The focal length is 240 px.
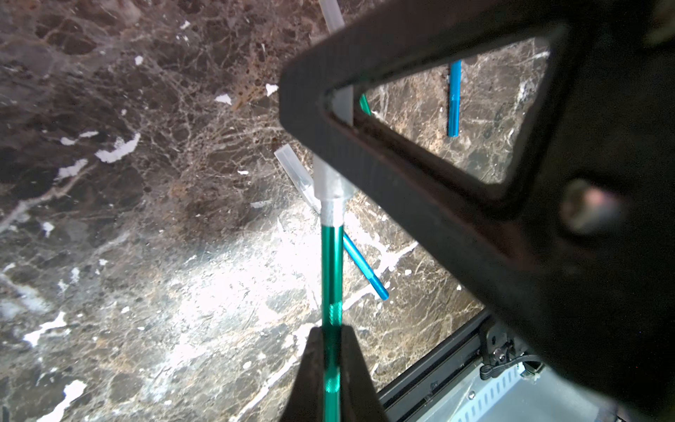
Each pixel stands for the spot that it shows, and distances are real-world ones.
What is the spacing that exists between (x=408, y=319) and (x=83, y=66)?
27.2 centimetres

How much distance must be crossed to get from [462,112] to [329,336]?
0.684ft

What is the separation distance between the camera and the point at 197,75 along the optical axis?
130mm

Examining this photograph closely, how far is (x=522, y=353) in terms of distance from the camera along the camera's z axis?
0.291 metres

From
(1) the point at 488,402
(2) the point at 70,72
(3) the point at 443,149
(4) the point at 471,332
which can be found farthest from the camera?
(1) the point at 488,402

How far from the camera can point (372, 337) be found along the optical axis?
207 millimetres

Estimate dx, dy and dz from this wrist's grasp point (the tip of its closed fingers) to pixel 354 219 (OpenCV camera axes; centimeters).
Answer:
(1.7, -4.0, 8.7)

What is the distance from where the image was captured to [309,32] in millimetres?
150

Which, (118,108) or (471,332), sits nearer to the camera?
(118,108)

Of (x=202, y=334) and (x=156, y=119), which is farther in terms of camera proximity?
(x=202, y=334)

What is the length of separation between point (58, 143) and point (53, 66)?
3.3 centimetres

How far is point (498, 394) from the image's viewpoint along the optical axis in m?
0.296

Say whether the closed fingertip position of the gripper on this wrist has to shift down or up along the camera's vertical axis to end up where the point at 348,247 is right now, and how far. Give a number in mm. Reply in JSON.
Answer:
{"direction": "up", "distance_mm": 21}

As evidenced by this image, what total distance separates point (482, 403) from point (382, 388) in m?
0.161

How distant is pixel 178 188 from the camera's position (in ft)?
0.442

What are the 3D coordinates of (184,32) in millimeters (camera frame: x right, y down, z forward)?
(-78, -86, 125)

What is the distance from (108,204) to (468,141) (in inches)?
10.46

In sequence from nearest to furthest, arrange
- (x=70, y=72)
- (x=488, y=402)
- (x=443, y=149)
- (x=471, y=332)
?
1. (x=70, y=72)
2. (x=443, y=149)
3. (x=471, y=332)
4. (x=488, y=402)

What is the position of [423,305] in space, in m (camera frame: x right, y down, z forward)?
(0.088, 0.090, 0.226)

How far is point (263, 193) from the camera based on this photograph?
0.503 feet

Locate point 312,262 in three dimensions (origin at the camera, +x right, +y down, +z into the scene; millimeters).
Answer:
(-14, 40, 174)

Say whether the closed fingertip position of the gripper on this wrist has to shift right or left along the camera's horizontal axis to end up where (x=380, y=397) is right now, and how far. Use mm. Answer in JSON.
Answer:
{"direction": "right", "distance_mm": 46}

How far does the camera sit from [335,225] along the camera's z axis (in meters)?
0.071

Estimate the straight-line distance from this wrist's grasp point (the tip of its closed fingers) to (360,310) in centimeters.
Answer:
11.0

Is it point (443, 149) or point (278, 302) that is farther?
point (443, 149)

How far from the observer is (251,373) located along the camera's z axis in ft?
0.553

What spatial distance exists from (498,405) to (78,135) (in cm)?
47.0
